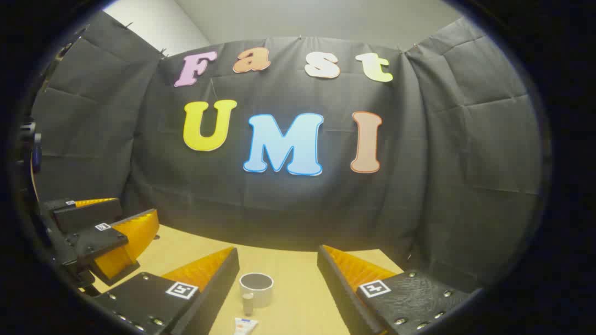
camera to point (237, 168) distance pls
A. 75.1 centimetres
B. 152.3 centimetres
A.

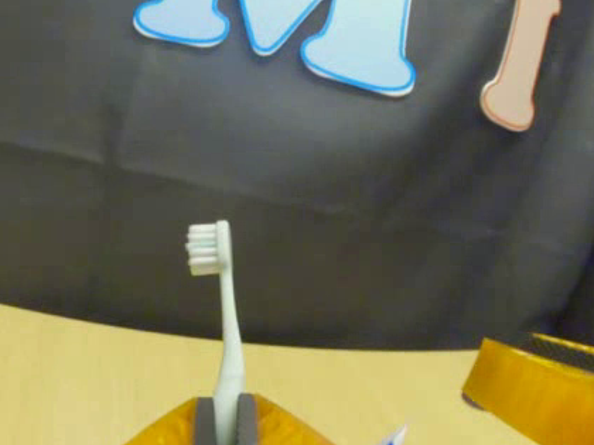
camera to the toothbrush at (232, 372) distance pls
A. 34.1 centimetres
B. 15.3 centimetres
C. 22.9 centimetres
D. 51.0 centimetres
B.

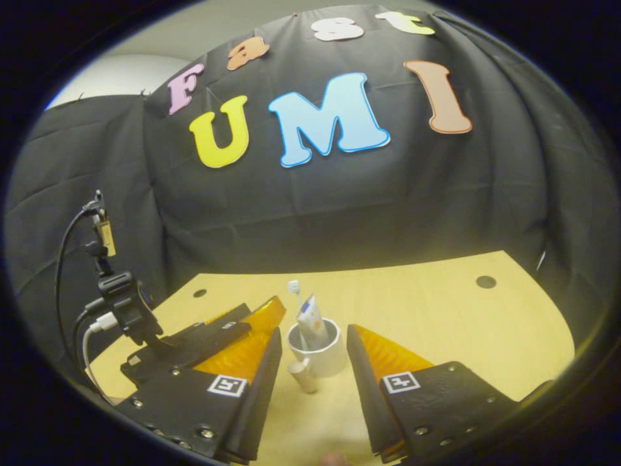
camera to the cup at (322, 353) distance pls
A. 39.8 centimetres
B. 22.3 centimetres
B.

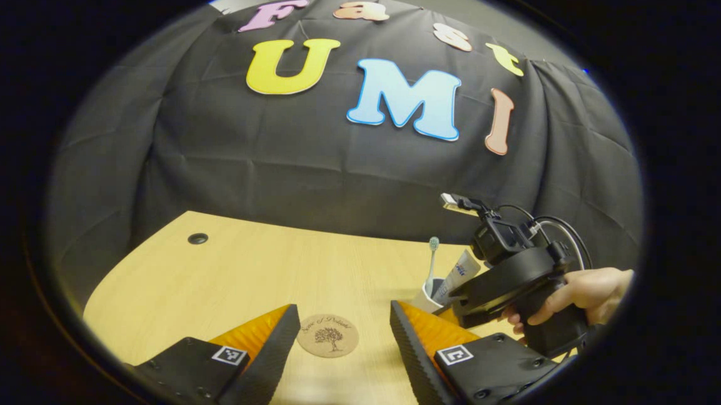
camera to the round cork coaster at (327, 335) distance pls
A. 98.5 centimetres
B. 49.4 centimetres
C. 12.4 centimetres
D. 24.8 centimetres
D.

